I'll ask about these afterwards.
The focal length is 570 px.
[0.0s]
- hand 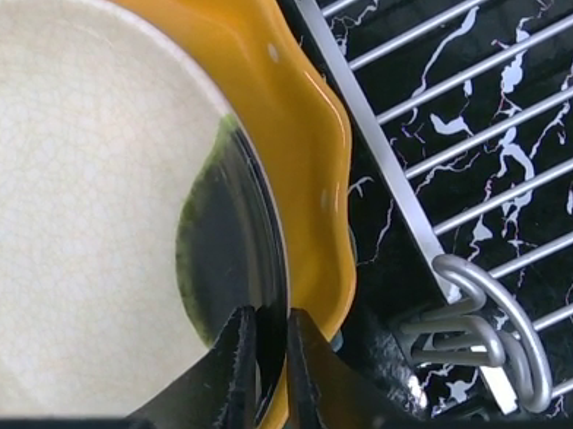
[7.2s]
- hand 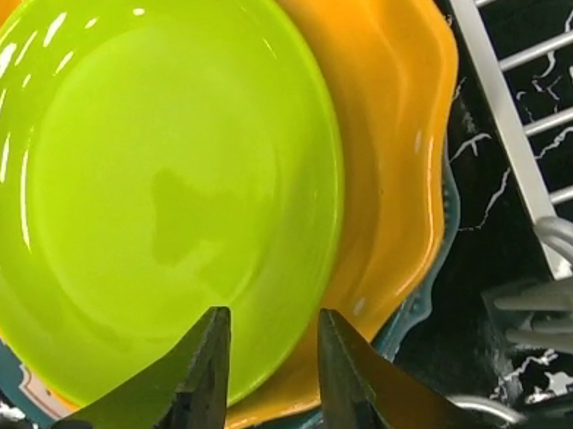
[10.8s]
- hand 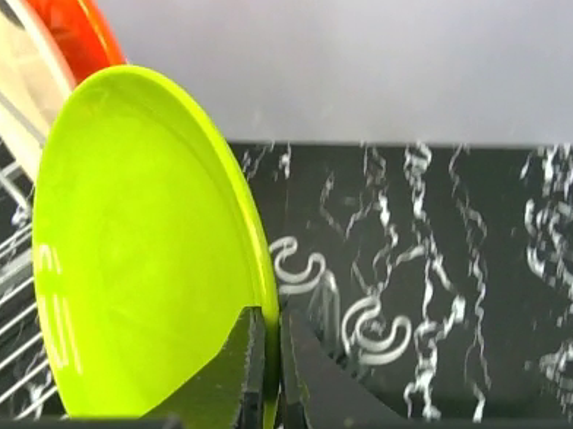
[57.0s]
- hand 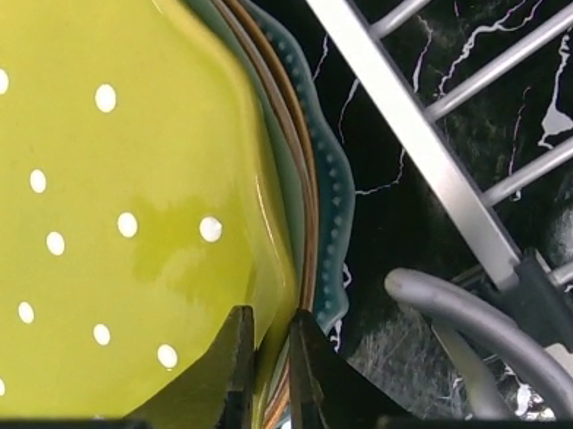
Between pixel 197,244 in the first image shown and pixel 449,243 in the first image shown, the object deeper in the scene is pixel 449,243 in the first image shown.
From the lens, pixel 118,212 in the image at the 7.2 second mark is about 198 millimetres away.
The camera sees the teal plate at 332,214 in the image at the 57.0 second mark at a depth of 167 millimetres.
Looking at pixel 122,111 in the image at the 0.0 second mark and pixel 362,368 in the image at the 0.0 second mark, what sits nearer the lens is pixel 122,111 in the image at the 0.0 second mark.
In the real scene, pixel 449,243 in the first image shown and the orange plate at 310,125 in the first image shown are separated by 111 millimetres, point to point.
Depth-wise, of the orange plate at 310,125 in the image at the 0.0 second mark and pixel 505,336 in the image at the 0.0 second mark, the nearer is pixel 505,336 in the image at the 0.0 second mark.
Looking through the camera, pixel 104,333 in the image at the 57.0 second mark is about 184 millimetres away.
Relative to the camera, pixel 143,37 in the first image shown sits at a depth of 151 millimetres.
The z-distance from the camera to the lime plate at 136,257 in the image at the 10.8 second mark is 208 millimetres.
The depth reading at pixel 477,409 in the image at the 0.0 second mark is 244 millimetres.
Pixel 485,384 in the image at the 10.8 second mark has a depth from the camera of 454 millimetres.
